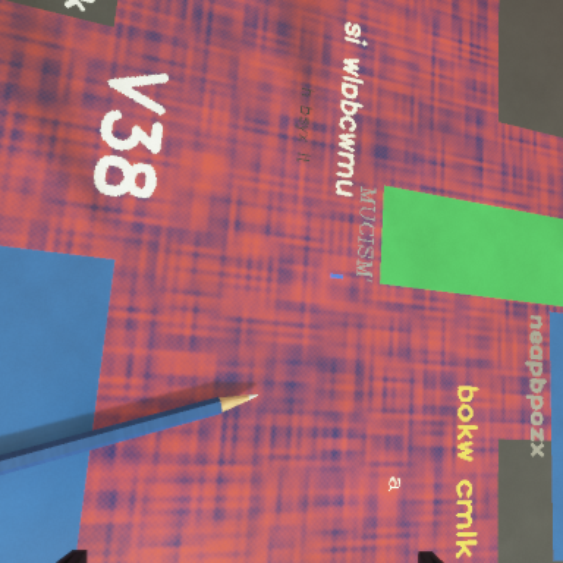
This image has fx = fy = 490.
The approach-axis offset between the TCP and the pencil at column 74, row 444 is 7.8 cm.
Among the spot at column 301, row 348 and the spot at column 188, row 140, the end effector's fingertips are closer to the spot at column 301, row 348.
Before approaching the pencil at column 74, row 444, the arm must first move 8.5 cm left and 0.0 cm up.
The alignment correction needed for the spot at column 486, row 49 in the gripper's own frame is 14.3 cm right and 21.8 cm up.
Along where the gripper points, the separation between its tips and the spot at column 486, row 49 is 20.5 cm.
